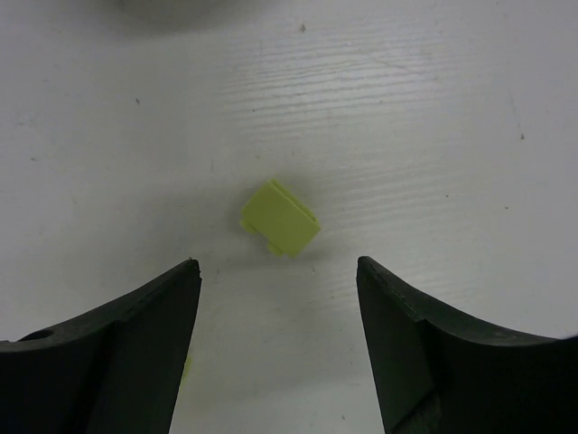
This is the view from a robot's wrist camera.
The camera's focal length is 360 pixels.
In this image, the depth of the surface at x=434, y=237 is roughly 8 in.
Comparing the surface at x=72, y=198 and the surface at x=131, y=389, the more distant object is the surface at x=72, y=198.
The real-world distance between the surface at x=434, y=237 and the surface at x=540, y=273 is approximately 3 in.
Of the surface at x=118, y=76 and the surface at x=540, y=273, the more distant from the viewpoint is the surface at x=540, y=273.
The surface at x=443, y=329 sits 3 in from the camera.
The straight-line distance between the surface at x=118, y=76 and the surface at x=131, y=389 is 6 in.
